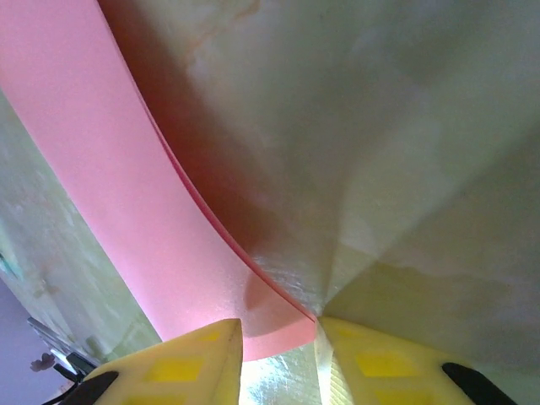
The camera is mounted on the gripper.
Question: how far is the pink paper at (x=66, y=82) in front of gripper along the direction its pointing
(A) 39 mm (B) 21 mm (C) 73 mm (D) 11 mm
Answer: A

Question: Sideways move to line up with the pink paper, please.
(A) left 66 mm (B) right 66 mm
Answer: A

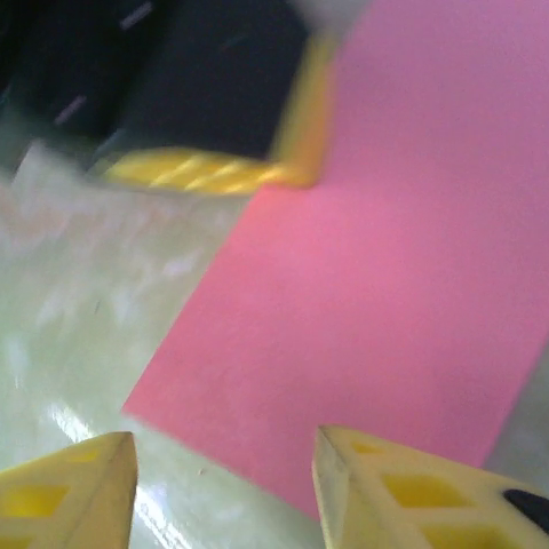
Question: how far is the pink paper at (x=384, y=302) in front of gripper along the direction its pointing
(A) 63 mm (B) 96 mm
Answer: A

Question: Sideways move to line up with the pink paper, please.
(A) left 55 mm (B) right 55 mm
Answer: B

